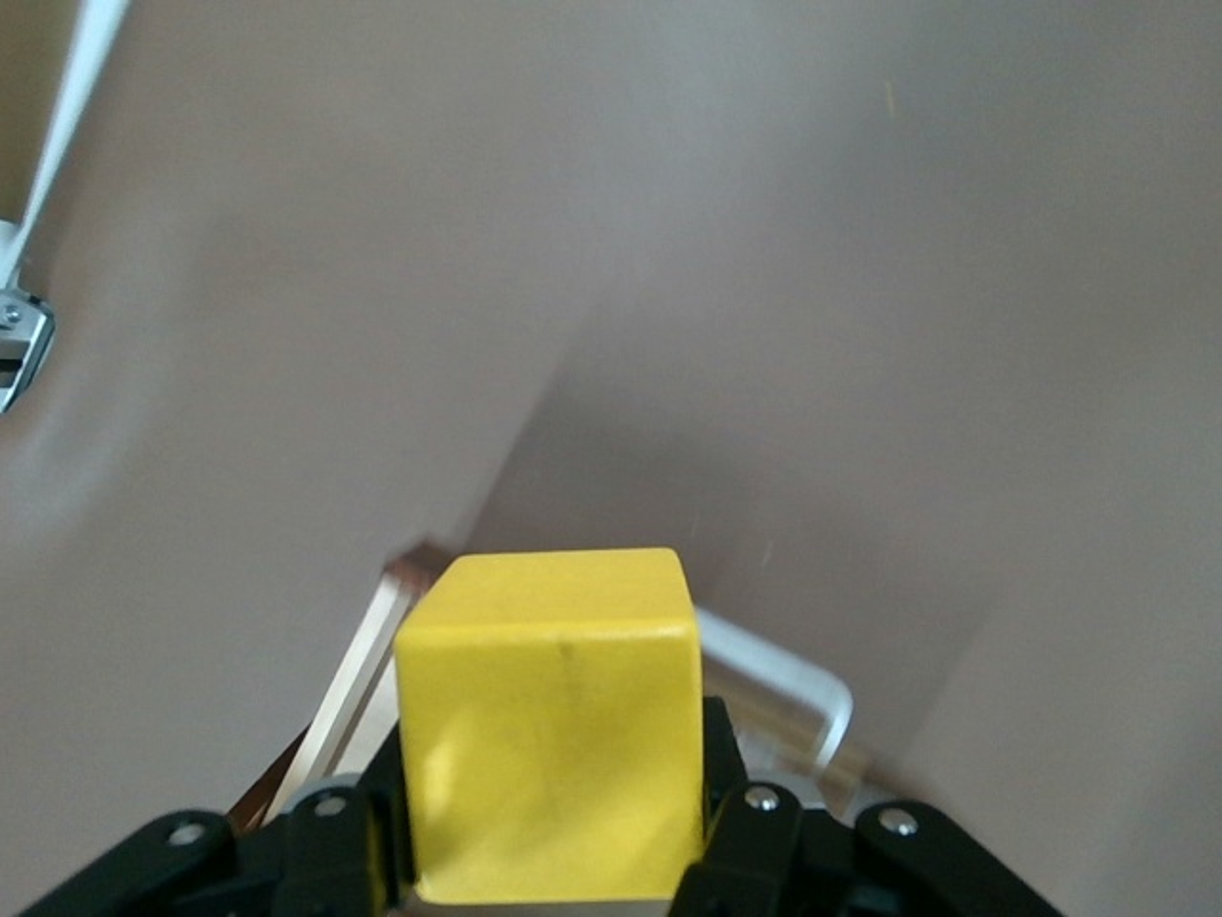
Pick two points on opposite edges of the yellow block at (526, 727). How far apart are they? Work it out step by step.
True span ≈ 4.8 cm
Opposite edges: (402, 732), (700, 721)
Span in the image = √((700 - 402)² + (732 - 721)²) = 298 px
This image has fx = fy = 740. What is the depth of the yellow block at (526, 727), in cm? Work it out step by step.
Depth = focal length · true span / span in the image = 740 · 4.8 / 298 = 11.9 cm
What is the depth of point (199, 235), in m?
0.504
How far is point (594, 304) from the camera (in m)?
0.508
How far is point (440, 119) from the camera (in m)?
0.494
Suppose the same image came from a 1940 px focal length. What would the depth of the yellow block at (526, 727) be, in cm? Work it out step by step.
Depth = focal length · true span / span in the image = 1940 · 4.8 / 298 = 31.2 cm
